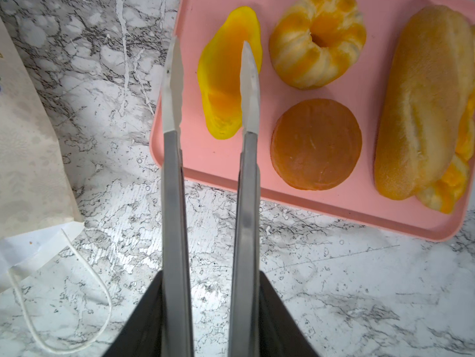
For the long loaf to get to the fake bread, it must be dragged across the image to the left.
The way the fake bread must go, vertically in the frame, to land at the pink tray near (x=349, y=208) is down.
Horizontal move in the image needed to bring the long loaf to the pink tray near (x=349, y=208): left.
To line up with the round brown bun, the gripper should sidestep right.
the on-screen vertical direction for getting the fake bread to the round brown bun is down
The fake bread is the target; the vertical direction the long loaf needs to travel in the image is up.
